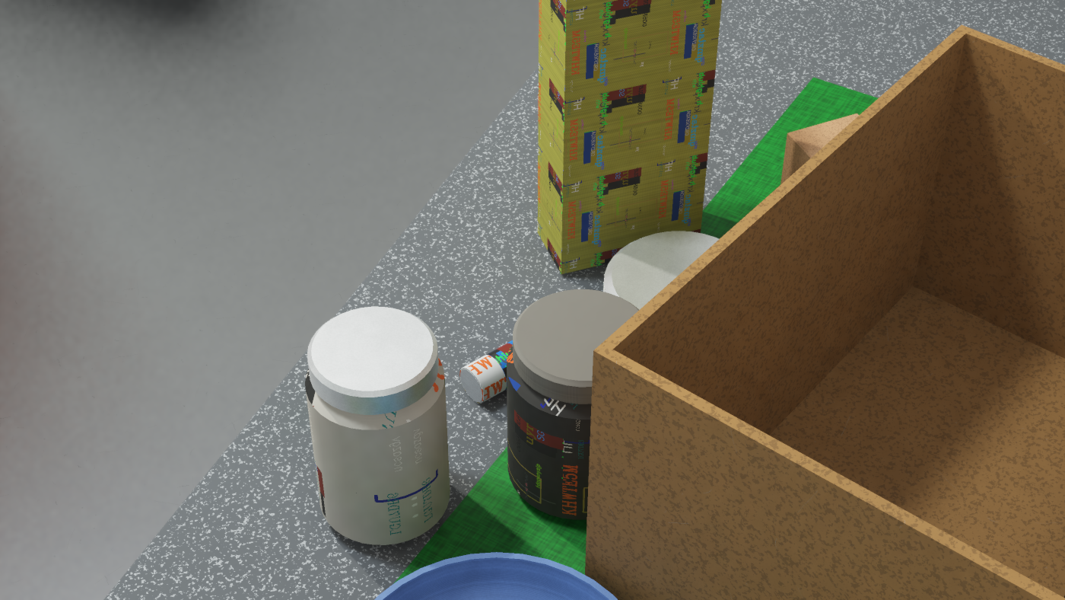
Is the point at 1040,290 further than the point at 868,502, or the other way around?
the point at 1040,290

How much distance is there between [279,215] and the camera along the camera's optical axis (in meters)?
1.970

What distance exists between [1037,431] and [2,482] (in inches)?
44.53

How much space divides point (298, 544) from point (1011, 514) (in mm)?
346

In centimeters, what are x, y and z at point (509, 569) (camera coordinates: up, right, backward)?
(-12.0, -1.0, -74.5)

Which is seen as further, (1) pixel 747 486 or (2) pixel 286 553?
(2) pixel 286 553

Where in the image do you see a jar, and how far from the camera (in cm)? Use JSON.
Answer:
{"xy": [378, 425], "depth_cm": 74.0}

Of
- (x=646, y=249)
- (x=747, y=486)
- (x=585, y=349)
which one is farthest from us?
(x=646, y=249)

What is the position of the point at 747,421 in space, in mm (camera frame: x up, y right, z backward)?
(-59, 105, -816)

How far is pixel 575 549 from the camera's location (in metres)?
0.799

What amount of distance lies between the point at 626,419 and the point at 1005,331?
0.328 meters

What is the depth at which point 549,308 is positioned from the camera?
30.84 inches

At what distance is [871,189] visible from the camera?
812mm

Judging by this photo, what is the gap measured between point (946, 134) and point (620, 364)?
300mm

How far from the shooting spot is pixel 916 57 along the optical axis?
1111 millimetres

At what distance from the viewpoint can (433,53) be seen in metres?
2.220

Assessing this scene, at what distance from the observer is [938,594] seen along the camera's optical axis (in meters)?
0.600

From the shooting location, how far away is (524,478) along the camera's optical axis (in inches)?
31.65
